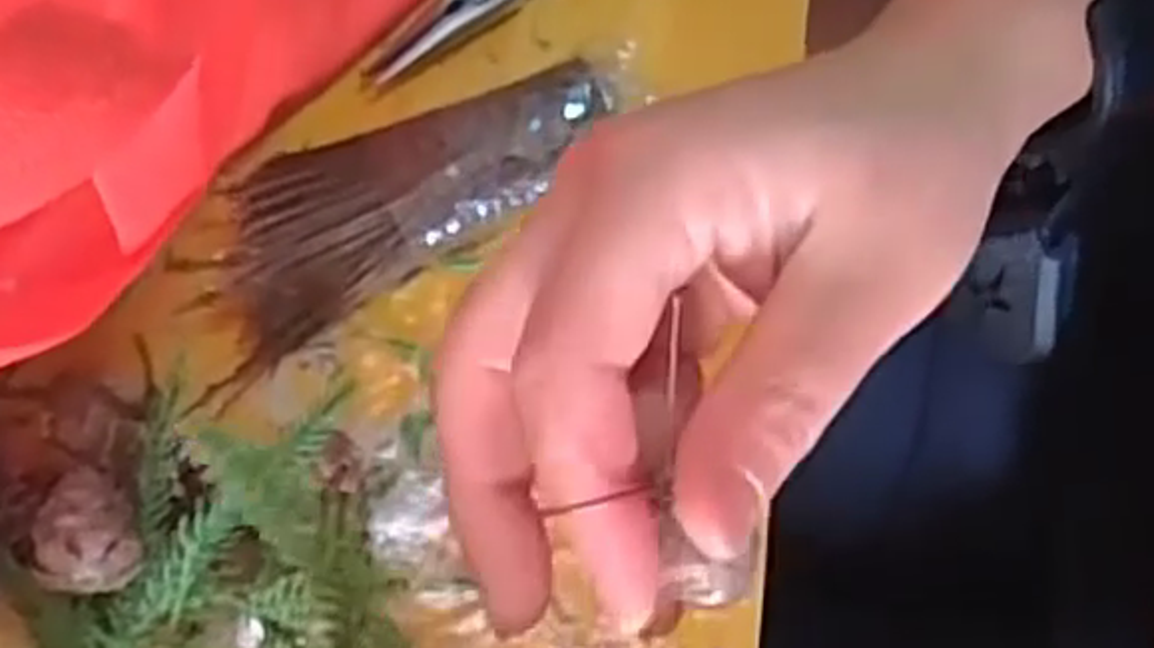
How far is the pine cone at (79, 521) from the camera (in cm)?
33.2
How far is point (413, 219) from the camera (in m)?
0.382
